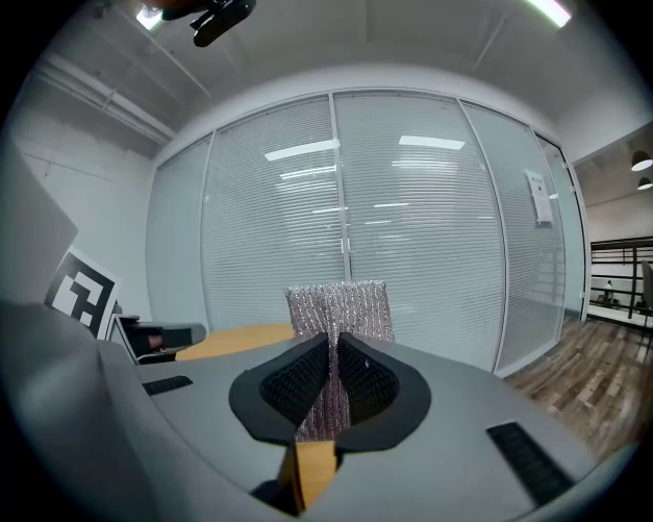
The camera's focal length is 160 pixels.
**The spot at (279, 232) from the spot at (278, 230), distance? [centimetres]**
1.5 cm.

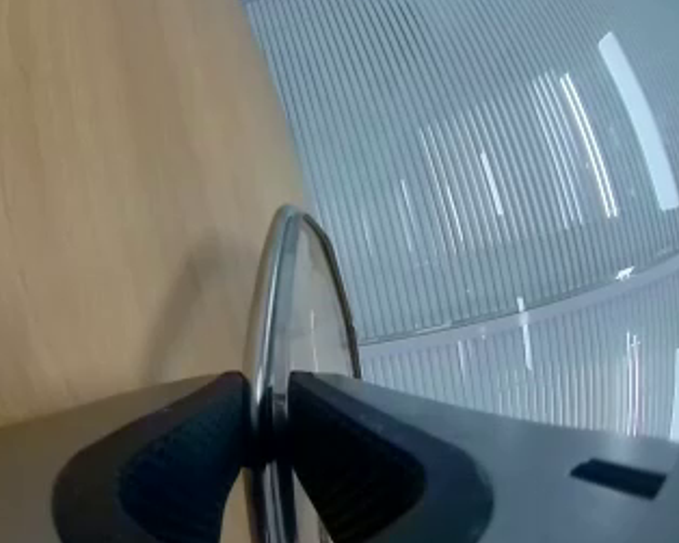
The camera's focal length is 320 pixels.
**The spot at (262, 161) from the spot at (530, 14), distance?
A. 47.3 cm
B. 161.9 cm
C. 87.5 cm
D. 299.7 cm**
C

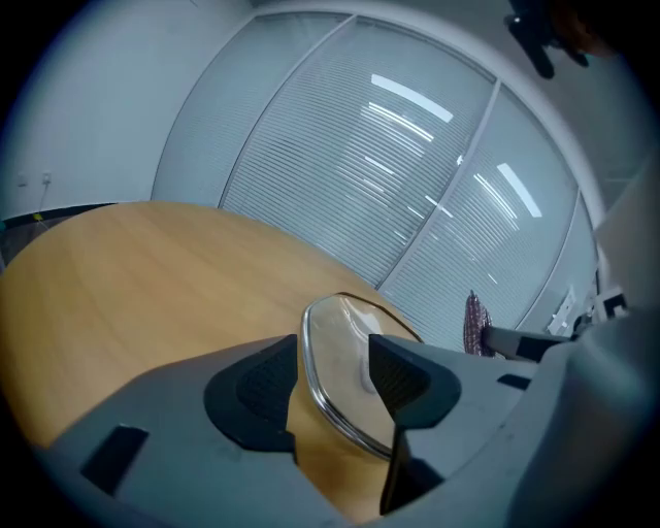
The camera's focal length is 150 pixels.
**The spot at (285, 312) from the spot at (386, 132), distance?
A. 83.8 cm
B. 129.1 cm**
A

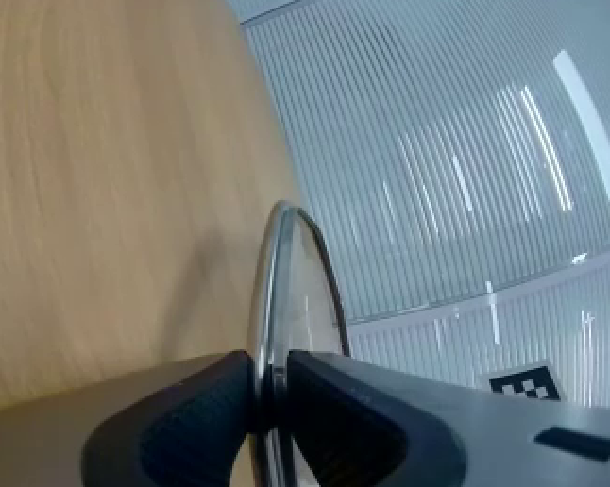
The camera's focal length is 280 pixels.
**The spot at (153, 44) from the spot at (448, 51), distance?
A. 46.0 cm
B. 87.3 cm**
B

